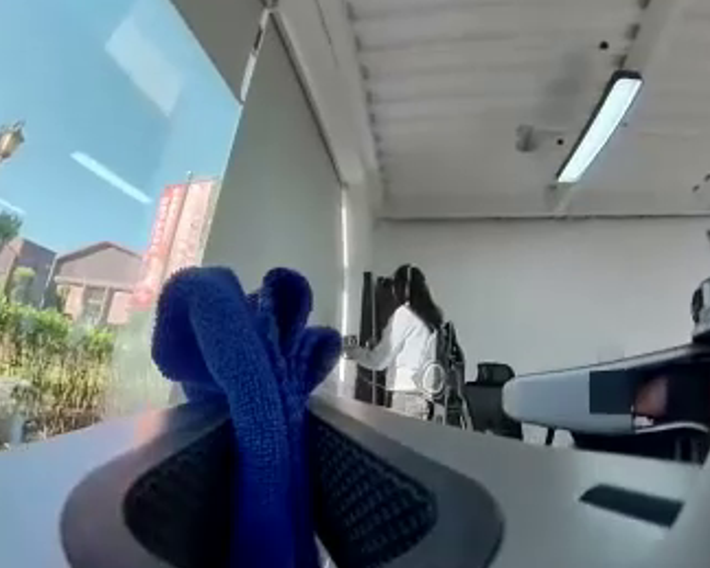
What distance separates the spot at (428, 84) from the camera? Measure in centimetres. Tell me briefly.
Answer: Seen from the camera, the spot at (428, 84) lies at a depth of 215.0 centimetres.
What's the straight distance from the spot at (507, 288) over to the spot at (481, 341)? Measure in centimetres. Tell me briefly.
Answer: Measured point to point, the spot at (507, 288) and the spot at (481, 341) are 61.3 centimetres apart.
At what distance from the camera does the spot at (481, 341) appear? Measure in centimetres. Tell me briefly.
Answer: In camera coordinates, the spot at (481, 341) has a depth of 341.6 centimetres.
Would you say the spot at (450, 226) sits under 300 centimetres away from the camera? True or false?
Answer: false
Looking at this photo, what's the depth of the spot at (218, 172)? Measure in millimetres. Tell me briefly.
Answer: Seen from the camera, the spot at (218, 172) lies at a depth of 1049 millimetres.
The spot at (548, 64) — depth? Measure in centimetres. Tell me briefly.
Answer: The camera is separated from the spot at (548, 64) by 190.3 centimetres.
